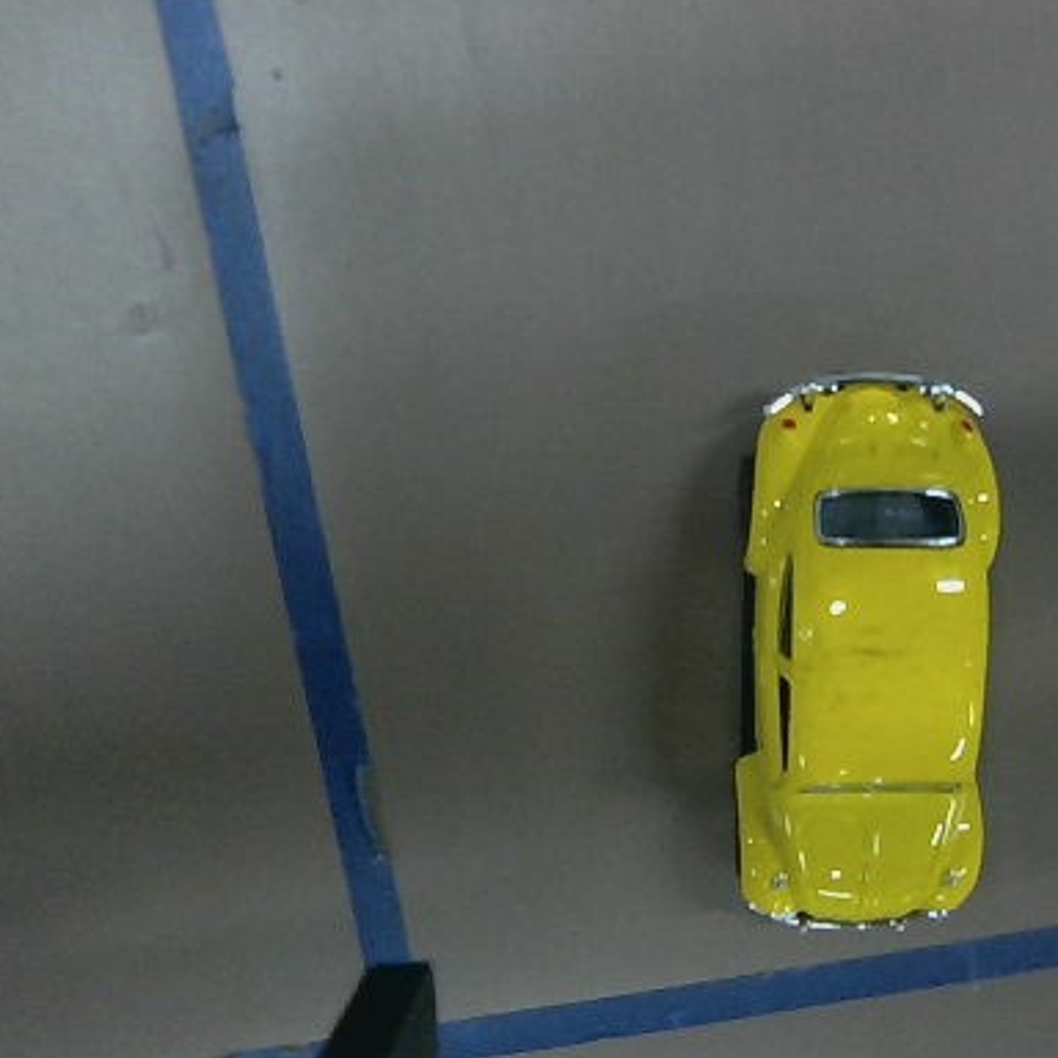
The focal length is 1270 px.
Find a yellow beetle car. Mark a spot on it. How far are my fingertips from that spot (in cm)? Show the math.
Where the fingertips would meet: pixel (814, 996), depth ≈ 16.0 cm
Yellow beetle car: pixel (877, 500), depth ≈ 20.1 cm
Ahead = object depth − fingertip depth = 20.1 − 16.0 = 4.1 cm
Right of the fingertips ≈ 1.3 cm
Down from the fingertips ≈ -6.4 cm
Straight-line distance = √(ahead² + right² + down²) = √(4.1² + 1.3² + (-6.4)²) = 7.7 cm
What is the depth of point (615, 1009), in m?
0.251
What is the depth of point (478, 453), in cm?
22.3
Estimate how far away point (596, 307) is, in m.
0.218
